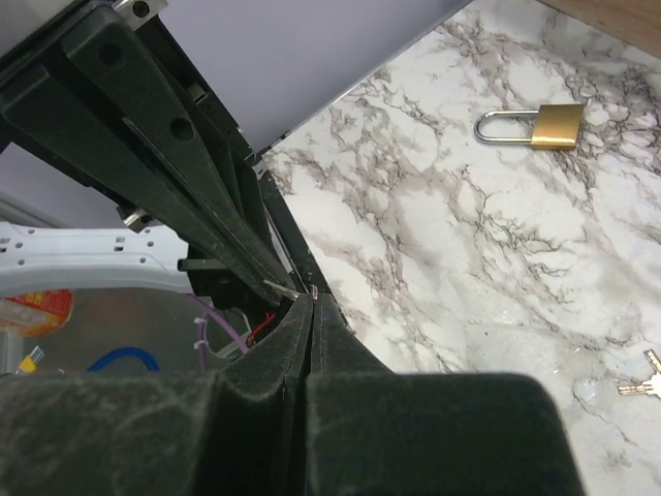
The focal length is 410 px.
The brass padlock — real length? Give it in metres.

Approximately 0.117 m.

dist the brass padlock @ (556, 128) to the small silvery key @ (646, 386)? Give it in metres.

Approximately 0.272 m.

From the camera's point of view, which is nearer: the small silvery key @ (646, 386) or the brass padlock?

The small silvery key.

